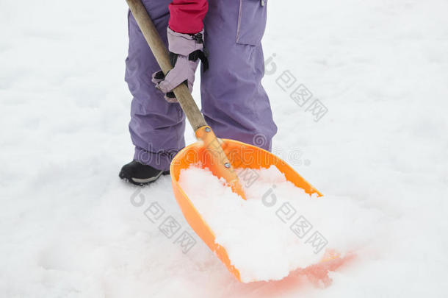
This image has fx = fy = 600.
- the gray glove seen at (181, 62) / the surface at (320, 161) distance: 44cm
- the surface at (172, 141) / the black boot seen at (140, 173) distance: 10cm
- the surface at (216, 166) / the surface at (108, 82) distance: 74cm
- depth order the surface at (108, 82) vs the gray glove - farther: the surface at (108, 82)
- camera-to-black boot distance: 134cm
